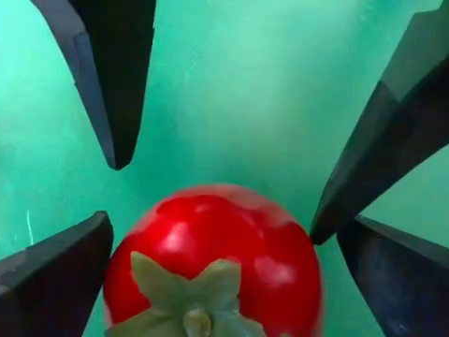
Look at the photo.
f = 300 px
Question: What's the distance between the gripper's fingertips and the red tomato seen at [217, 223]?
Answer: 30 millimeters

